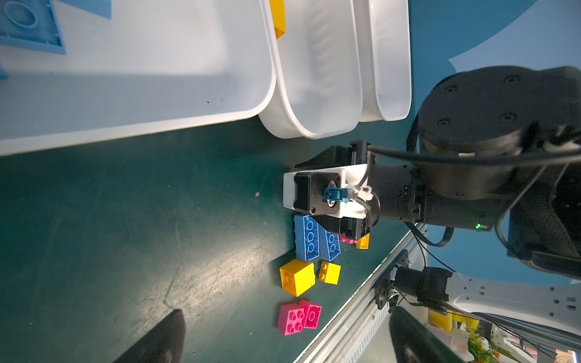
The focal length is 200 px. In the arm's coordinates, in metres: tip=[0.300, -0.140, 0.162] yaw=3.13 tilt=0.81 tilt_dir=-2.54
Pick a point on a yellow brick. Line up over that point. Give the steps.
Yellow brick: pixel (297, 273)
Going straight down, the gripper lands at: (187, 247)
Error right in the picture ~ 0.130 m
Error up in the picture ~ -0.051 m
Picture right, in the arm's axes = (cos(yaw), sin(yaw)) = (cos(3.13), sin(3.13)) = (-1.000, 0.012)
Picture up, in the arm's axes = (-sin(yaw), cos(yaw)) = (-0.012, -1.000)
Move = error right * picture right + error up * picture up = 0.130 * (-1.000, 0.012) + (-0.051) * (-0.012, -1.000) = (-0.129, 0.053) m
Target = tip + move = (0.300, -0.140) + (-0.129, 0.053) = (0.171, -0.087) m
Distance to move = sqrt((-0.129)**2 + 0.053**2) = 0.139 m
Lined up to begin with (within 0.02 m)? 0.139 >= 0.02, so no
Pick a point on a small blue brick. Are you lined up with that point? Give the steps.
Small blue brick: pixel (307, 227)
Going straight down, the gripper lands at: (187, 247)
Error right in the picture ~ 0.158 m
Error up in the picture ~ 0.003 m
Picture right, in the arm's axes = (cos(yaw), sin(yaw)) = (cos(3.13), sin(3.13)) = (-1.000, 0.012)
Picture up, in the arm's axes = (-sin(yaw), cos(yaw)) = (-0.012, -1.000)
Move = error right * picture right + error up * picture up = 0.158 * (-1.000, 0.012) + 0.003 * (-0.012, -1.000) = (-0.158, -0.001) m
Target = tip + move = (0.300, -0.140) + (-0.158, -0.001) = (0.142, -0.141) m
Distance to move = sqrt((-0.158)**2 + (-0.001)**2) = 0.158 m
Lined up (within 0.02 m)? 0.158 >= 0.02, so no
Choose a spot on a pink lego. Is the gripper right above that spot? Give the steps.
Pink lego: pixel (291, 314)
Going straight down, the gripper lands at: (187, 247)
Error right in the picture ~ 0.129 m
Error up in the picture ~ -0.109 m
Picture right, in the arm's axes = (cos(yaw), sin(yaw)) = (cos(3.13), sin(3.13)) = (-1.000, 0.012)
Picture up, in the arm's axes = (-sin(yaw), cos(yaw)) = (-0.012, -1.000)
Move = error right * picture right + error up * picture up = 0.129 * (-1.000, 0.012) + (-0.109) * (-0.012, -1.000) = (-0.128, 0.111) m
Target = tip + move = (0.300, -0.140) + (-0.128, 0.111) = (0.172, -0.029) m
Distance to move = sqrt((-0.128)**2 + 0.111**2) = 0.169 m
Lined up (within 0.02 m)? 0.169 >= 0.02, so no
